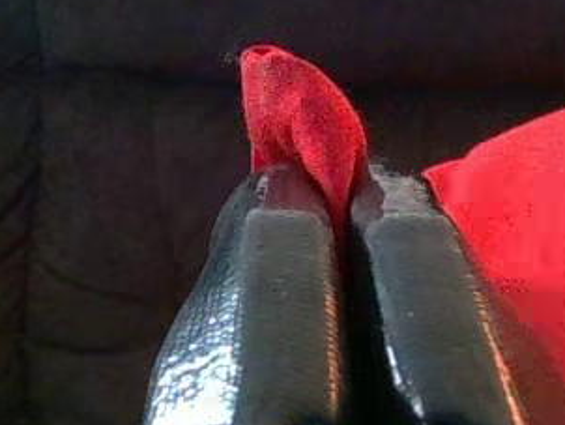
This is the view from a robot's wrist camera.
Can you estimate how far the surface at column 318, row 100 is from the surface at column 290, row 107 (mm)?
3 millimeters
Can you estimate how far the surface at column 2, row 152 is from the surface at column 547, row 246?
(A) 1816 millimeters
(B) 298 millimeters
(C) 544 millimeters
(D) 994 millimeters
(C)
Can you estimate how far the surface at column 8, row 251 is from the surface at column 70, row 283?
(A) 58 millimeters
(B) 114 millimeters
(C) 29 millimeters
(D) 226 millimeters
(A)
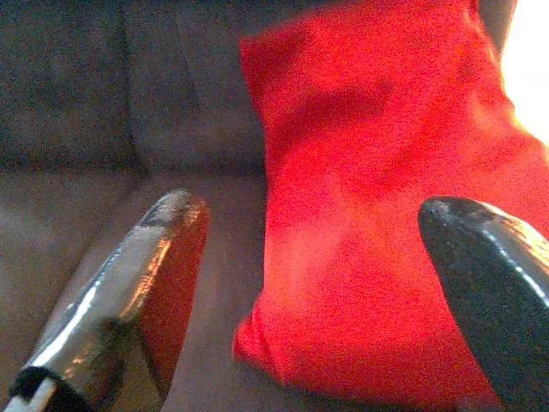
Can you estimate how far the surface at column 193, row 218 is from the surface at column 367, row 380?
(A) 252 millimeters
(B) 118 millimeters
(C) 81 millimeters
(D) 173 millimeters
(A)
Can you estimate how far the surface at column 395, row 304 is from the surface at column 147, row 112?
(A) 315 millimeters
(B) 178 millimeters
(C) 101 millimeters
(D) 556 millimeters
(D)
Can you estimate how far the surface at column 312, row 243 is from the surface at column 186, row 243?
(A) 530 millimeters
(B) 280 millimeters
(B)
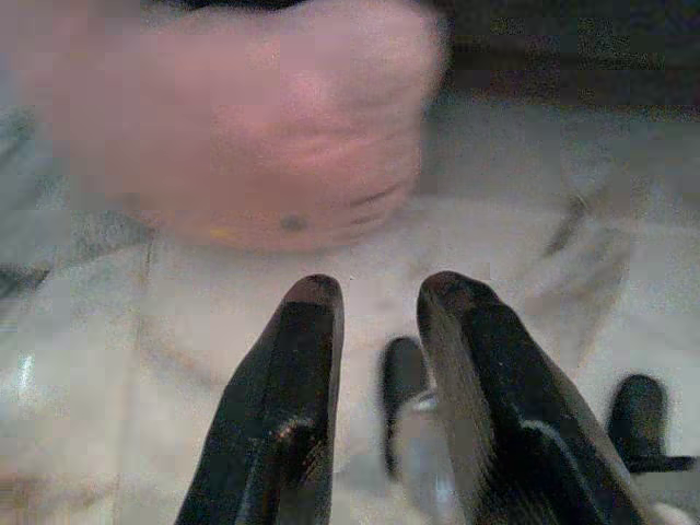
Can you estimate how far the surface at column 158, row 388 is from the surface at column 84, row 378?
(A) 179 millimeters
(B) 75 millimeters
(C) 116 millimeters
(C)
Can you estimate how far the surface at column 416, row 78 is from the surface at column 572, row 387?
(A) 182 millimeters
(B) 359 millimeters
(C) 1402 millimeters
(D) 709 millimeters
(B)
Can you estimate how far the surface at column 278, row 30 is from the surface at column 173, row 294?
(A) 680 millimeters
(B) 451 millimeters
(B)
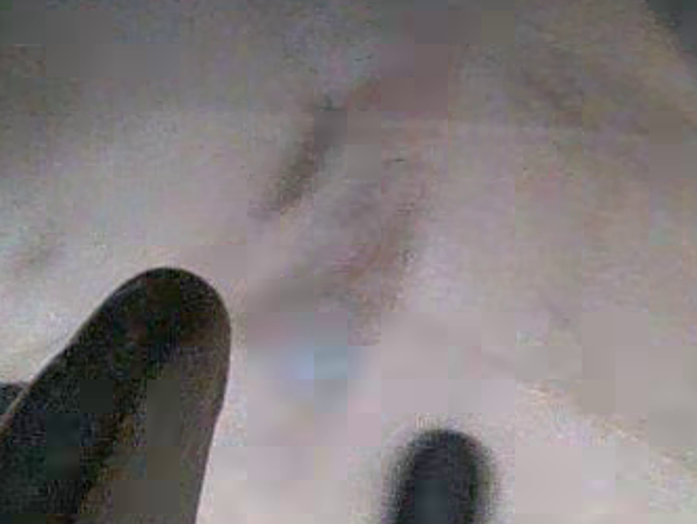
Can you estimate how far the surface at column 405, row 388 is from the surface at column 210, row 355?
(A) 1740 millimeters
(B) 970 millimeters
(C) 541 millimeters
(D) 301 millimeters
(C)
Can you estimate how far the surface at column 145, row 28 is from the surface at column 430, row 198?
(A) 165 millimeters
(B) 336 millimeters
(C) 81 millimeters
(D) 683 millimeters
(B)
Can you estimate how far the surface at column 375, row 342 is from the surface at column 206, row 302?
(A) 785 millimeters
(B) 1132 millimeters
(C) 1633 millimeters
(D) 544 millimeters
(D)
